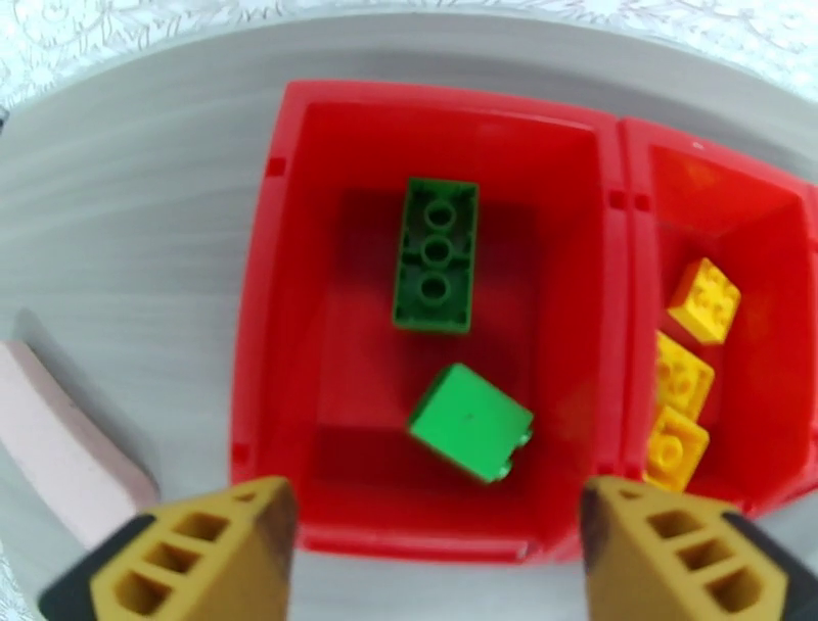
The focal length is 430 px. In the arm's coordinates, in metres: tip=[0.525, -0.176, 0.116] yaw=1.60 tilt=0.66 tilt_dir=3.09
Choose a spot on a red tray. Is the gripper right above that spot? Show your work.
Red tray: at (330, 380)
Spot straight below the gripper: (416, 442)
Gap right in the picture ≈ -0.040 m
Gap up in the picture ≈ 0.028 m
Picture right, in the arm's axes = (cos(yaw), sin(yaw)) = (cos(1.60), sin(1.60)) = (-0.029, 1.000)
Picture up, in the arm's axes = (-sin(yaw), cos(yaw)) = (-1.000, -0.029)
Move = gap right × picture right + gap up × picture up = -0.040 × (-0.029, 1.000) + 0.028 × (-1.000, -0.029) = (-0.027, -0.041) m
New position = tip + move = (0.525, -0.176) + (-0.027, -0.041) = (0.498, -0.217) m
Distance to move = √((-0.027)² + (-0.041)²) = 0.049 m
Lined up (within 0.02 m)? 0.049 ≥ 0.02, so no
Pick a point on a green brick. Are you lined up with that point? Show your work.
Green brick: at (464, 419)
Spot straight below the gripper: (416, 442)
Gap right in the picture ≈ 0.016 m
Gap up in the picture ≈ 0.015 m
Picture right, in the arm's axes = (cos(yaw), sin(yaw)) = (cos(1.60), sin(1.60)) = (-0.029, 1.000)
Picture up, in the arm's axes = (-sin(yaw), cos(yaw)) = (-1.000, -0.029)
Move = gap right × picture right + gap up × picture up = 0.016 × (-0.029, 1.000) + 0.015 × (-1.000, -0.029) = (-0.015, 0.016) m
New position = tip + move = (0.525, -0.176) + (-0.015, 0.016) = (0.510, -0.160) m
Distance to move = √((-0.015)² + 0.016²) = 0.022 m
Lined up (within 0.02 m)? 0.022 ≥ 0.02, so no
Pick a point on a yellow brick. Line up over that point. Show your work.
Yellow brick: at (706, 298)
Spot straight below the gripper: (416, 442)
Gap right in the picture ≈ 0.144 m
Gap up in the picture ≈ 0.063 m
Picture right, in the arm's axes = (cos(yaw), sin(yaw)) = (cos(1.60), sin(1.60)) = (-0.029, 1.000)
Picture up, in the arm's axes = (-sin(yaw), cos(yaw)) = (-1.000, -0.029)
Move = gap right × picture right + gap up × picture up = 0.144 × (-0.029, 1.000) + 0.063 × (-1.000, -0.029) = (-0.067, 0.142) m
New position = tip + move = (0.525, -0.176) + (-0.067, 0.142) = (0.458, -0.034) m
Distance to move = √((-0.067)² + 0.142²) = 0.157 m
Lined up before the move (within 0.02 m)? 0.157 ≥ 0.02, so no
